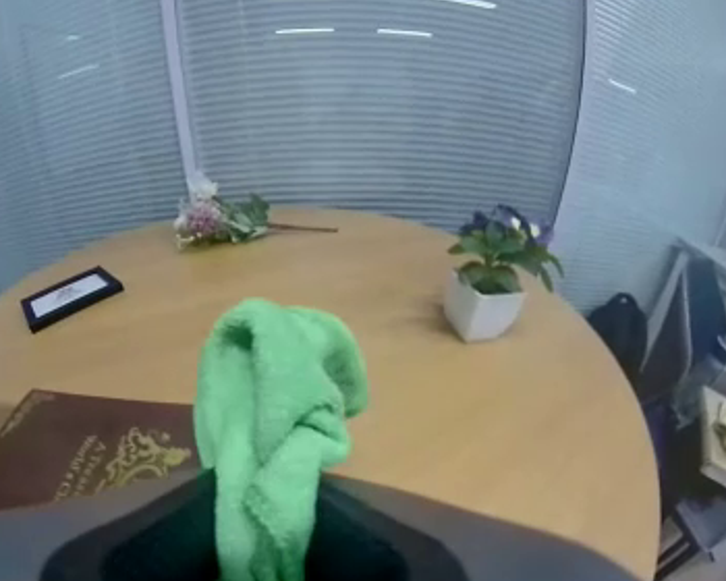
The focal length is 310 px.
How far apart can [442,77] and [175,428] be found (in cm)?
92.2

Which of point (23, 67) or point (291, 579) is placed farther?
point (23, 67)

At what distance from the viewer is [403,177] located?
86.0 centimetres

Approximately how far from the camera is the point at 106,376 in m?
0.24

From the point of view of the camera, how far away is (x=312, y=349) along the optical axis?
108 millimetres

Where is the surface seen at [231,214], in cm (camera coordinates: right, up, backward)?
(-24.6, 15.1, -55.9)

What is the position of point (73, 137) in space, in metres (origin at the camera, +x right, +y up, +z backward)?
(-0.772, 0.466, -0.595)

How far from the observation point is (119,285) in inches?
14.80

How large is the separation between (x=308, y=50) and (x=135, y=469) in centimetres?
86.9

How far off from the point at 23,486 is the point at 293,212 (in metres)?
0.74

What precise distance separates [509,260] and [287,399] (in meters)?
0.29

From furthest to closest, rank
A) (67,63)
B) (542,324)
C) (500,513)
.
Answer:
(67,63) → (542,324) → (500,513)

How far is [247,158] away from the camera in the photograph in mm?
755

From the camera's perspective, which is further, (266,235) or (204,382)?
(266,235)

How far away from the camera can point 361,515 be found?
6.9cm

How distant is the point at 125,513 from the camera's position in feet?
0.16

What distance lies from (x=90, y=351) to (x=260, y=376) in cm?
32.9

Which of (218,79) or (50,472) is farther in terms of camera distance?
(218,79)

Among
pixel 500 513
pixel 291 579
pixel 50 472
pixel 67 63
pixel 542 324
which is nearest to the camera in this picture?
pixel 291 579

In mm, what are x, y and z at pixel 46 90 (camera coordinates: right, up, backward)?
(-819, 606, -508)

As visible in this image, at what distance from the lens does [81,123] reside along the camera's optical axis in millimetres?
585

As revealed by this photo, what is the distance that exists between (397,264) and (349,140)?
1.417 feet

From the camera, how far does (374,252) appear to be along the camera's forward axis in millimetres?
574
